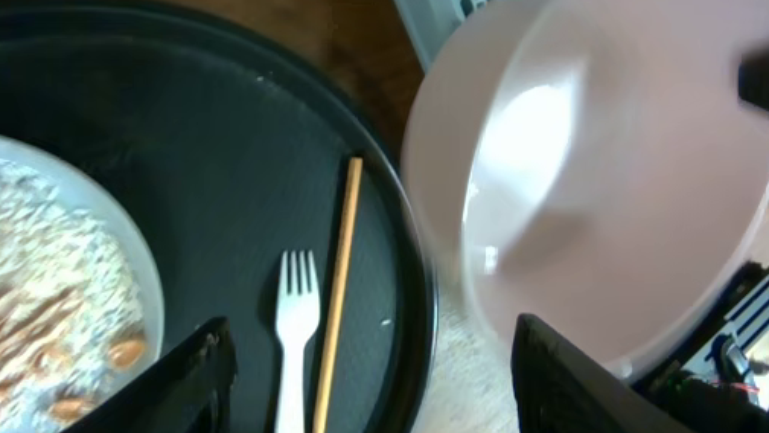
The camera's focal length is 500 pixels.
### Distance of the round tray at (x=127, y=83) from the gripper fingertips?
0.216 m in a straight line.

### Distance from the jaw tips to the fork at (x=296, y=316) along the approach axis?
The fork at (x=296, y=316): 0.151 m.

### sideways offset the fork at (x=296, y=316) vs gripper
It comes to 0.047 m left.

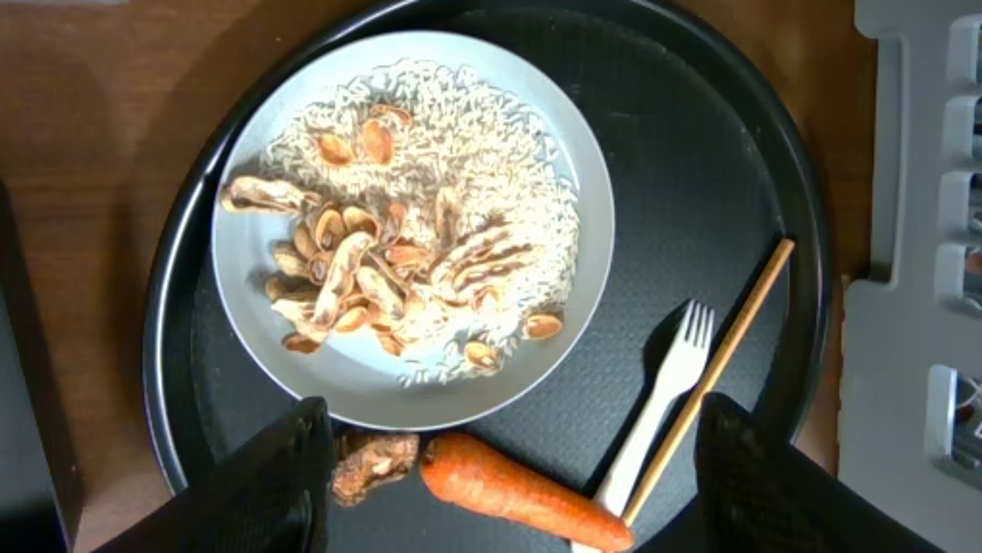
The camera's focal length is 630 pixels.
### Distance of the fork at (x=682, y=367) from the gripper fingertips?
0.282 m in a straight line.

### Distance from the jaw tips to the round tray at (x=678, y=103) along the approach axis?
The round tray at (x=678, y=103): 0.264 m.

### sideways offset the plate at (x=349, y=372) vs gripper
It comes to 0.081 m left.

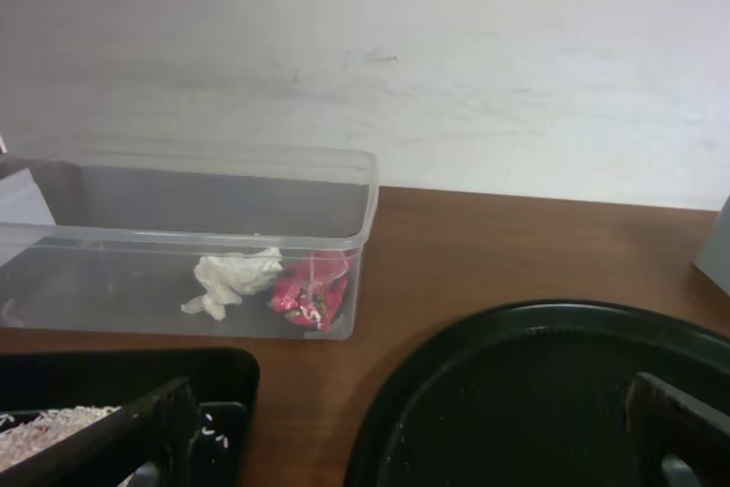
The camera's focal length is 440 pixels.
### Distance of the black tray at (x=498, y=413) from the gripper fingertips?
0.226 m in a straight line.

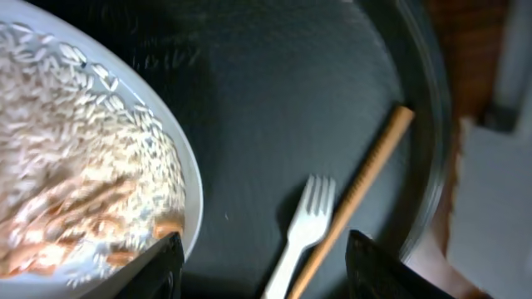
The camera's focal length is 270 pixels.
### Distance of the round tray at (x=279, y=75) from the gripper fingertips?
0.088 m in a straight line.

